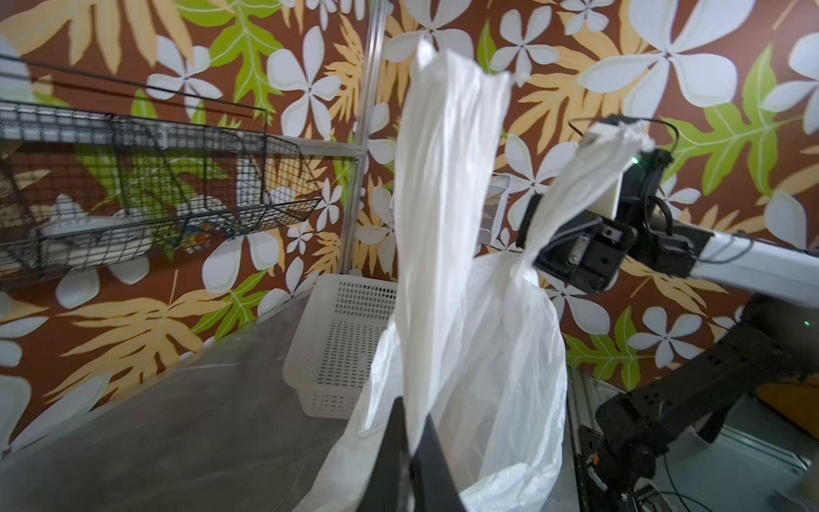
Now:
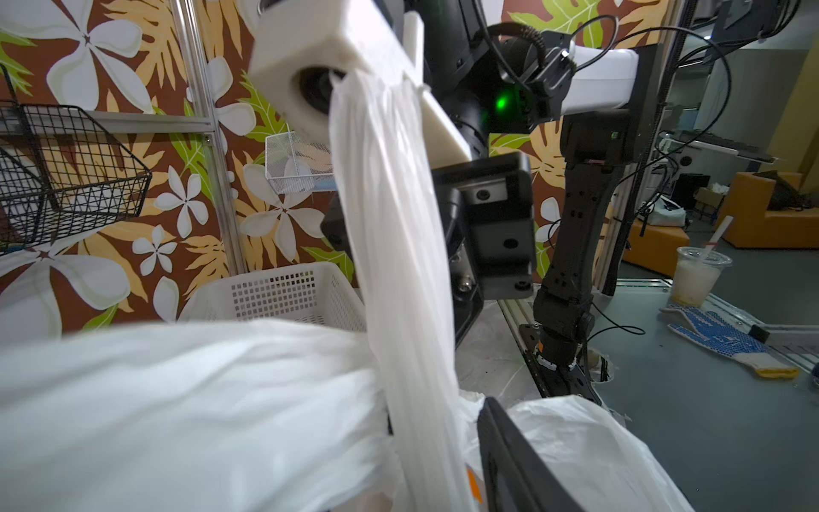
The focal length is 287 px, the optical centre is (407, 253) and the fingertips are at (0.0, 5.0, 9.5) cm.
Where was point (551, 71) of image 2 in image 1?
[672, 241]
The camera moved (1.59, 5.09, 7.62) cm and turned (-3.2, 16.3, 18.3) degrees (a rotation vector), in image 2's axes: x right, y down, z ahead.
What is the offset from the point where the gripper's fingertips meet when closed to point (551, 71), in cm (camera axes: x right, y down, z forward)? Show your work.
In image 1: (672, 241)
Lens distortion: small, but non-square pixels can throw off triangulation
Depth by eye: about 19.5 cm
Right of the camera: about 9.8 cm
Down from the camera: about -11.6 cm
Offset = (right, down, depth) - fingertips = (9.8, -11.6, 19.5) - (0.0, 5.0, 9.5) = (9.8, -16.6, 10.0) cm
If I closed now, would that point be between the fingertips? no
